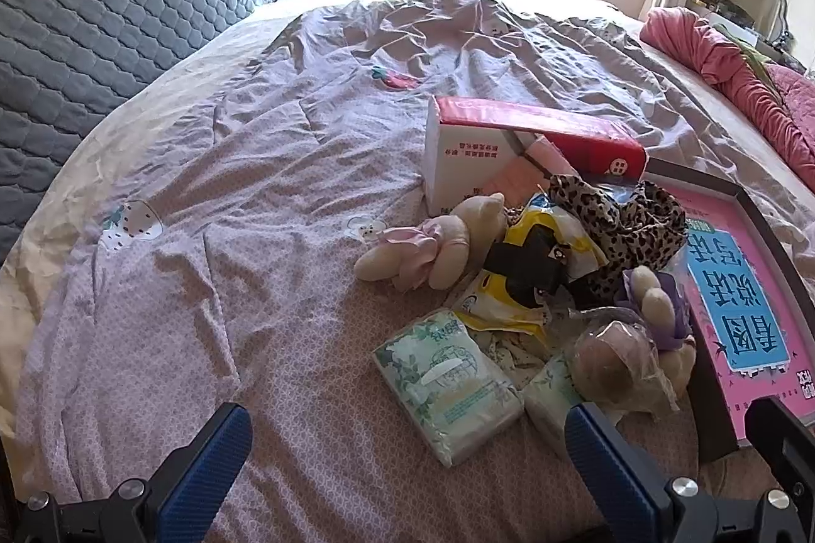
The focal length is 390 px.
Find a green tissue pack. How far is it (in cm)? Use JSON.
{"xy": [450, 381], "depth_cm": 19.7}
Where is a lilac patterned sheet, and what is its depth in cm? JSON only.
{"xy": [265, 208], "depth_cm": 30.0}
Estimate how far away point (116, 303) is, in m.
0.22
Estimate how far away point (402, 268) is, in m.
0.22
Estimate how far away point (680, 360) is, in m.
0.18
